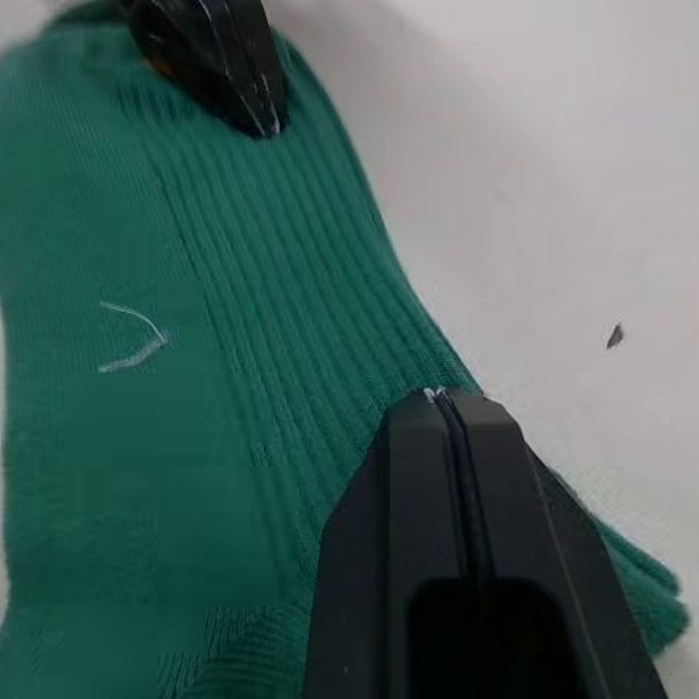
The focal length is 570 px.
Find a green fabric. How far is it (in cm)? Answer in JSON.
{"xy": [175, 481], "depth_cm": 9.8}
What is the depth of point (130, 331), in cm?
11.6
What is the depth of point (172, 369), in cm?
11.1
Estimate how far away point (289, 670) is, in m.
0.080
